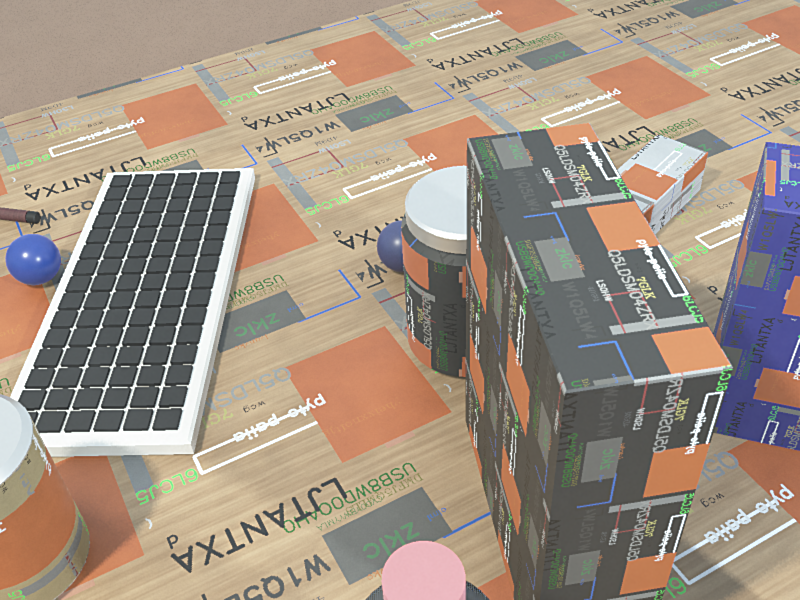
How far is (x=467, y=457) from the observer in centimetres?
55.7

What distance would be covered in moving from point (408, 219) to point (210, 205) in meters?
0.257

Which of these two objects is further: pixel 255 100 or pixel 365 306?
pixel 255 100

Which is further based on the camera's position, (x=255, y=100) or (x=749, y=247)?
(x=255, y=100)

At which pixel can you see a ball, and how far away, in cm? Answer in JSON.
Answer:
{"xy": [33, 259], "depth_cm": 67.0}

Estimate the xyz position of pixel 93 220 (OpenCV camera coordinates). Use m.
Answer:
(-0.252, -0.065, 0.732)

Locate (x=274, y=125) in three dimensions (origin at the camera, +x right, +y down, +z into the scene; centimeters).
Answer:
(-12.0, -16.7, 85.2)

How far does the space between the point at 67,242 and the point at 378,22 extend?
1.480 feet

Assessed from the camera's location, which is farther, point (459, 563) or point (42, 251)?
point (42, 251)

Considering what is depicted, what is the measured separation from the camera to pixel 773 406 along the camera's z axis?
53.0 centimetres

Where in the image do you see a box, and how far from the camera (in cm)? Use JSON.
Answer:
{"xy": [580, 370], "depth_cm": 31.8}

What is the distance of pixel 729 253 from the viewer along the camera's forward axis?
2.250 feet

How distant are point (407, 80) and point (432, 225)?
16.32 inches

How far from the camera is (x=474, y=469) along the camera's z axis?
550 millimetres

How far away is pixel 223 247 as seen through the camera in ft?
2.290

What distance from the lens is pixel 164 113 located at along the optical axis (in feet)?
2.880

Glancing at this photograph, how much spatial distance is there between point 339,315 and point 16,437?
0.264 metres

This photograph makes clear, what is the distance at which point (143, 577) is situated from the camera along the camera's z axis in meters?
0.506

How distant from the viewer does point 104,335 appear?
628mm
